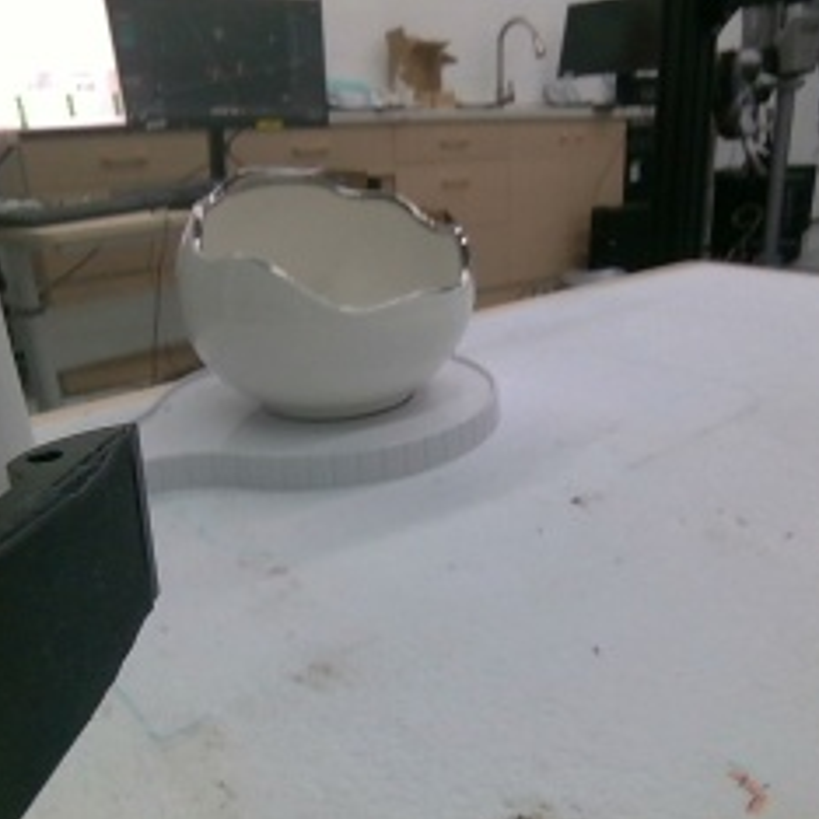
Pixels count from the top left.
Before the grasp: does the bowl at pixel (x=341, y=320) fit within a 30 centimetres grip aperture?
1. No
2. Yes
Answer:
2. Yes
